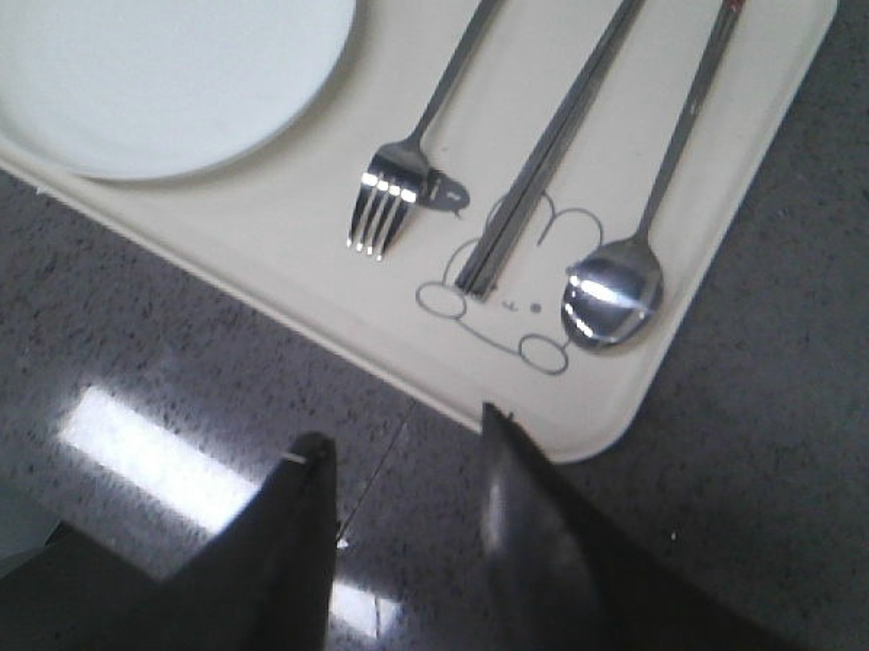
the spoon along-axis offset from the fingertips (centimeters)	16.5
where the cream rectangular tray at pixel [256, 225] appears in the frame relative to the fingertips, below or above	above
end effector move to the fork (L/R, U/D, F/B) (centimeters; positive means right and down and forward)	-0.6, -0.6, 19.5
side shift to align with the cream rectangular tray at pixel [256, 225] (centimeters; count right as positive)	-6.6
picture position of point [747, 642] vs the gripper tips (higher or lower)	lower
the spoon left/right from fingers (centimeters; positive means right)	8.0
